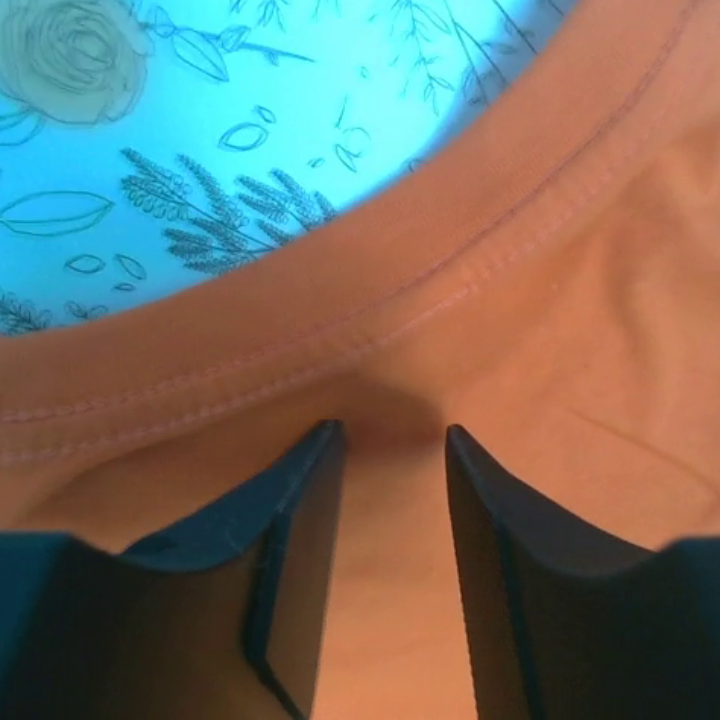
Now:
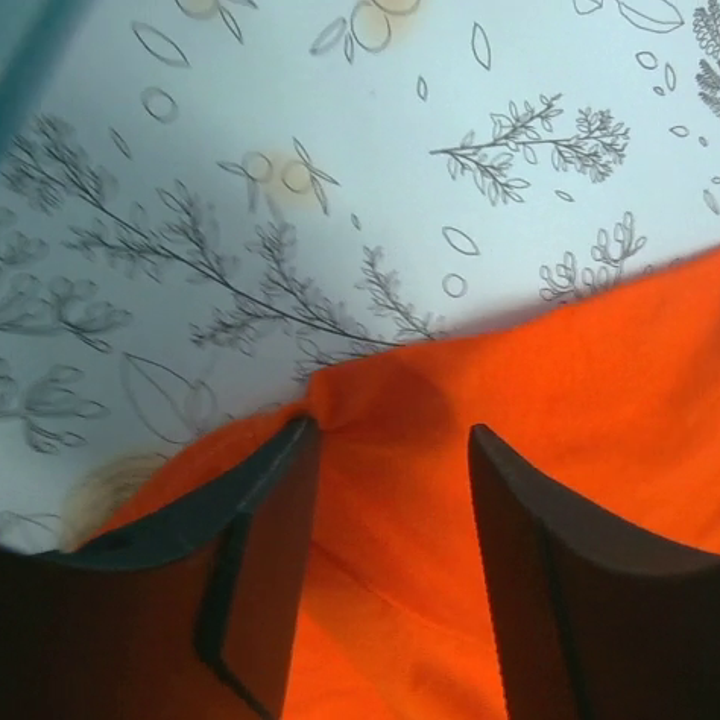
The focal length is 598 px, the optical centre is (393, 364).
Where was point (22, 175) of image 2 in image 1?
out of view
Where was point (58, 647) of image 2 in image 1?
on the gripper
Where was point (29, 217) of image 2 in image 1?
out of view
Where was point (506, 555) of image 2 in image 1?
on the gripper
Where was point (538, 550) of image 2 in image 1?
on the gripper
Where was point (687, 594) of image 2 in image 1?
on the gripper
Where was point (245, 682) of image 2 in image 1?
on the gripper
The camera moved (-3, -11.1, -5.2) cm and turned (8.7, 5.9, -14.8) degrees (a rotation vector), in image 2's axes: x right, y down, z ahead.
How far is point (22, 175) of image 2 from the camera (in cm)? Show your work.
In image 1: out of view, so can't triangulate
Estimated depth ≈ 11.9 cm
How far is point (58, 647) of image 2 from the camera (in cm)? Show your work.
In image 1: it moves with the camera, so can't triangulate
Estimated depth ≈ 4.5 cm
